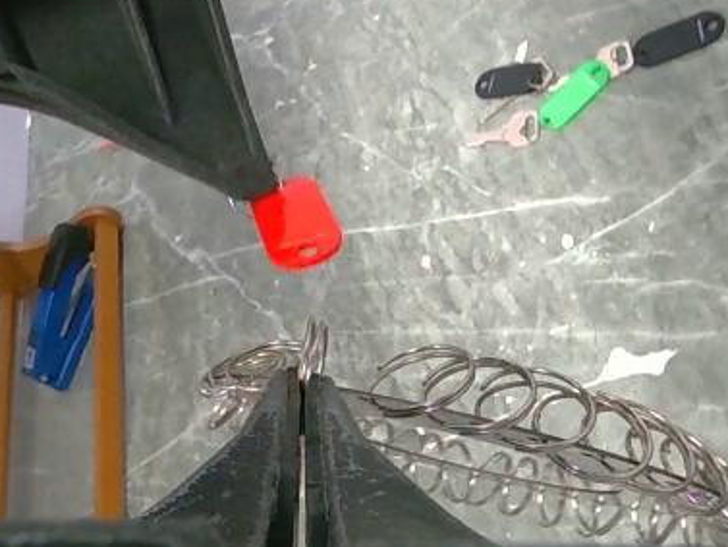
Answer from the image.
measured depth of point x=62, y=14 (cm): 20.1
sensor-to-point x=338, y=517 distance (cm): 8.0
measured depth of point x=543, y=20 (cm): 50.9
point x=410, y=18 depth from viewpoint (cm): 58.5
